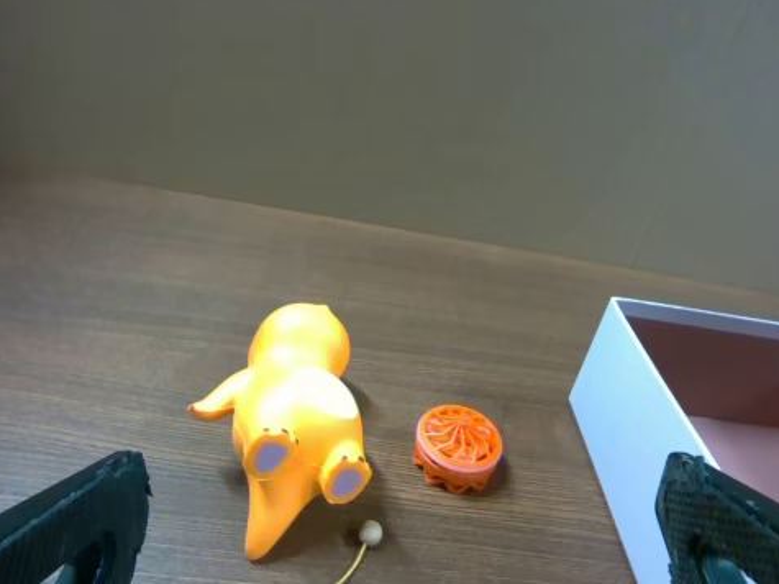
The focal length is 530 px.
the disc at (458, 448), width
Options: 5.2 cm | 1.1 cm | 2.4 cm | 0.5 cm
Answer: 5.2 cm
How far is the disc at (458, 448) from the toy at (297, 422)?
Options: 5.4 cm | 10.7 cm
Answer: 10.7 cm
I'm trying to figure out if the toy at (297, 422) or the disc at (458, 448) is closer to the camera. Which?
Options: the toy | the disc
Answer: the toy
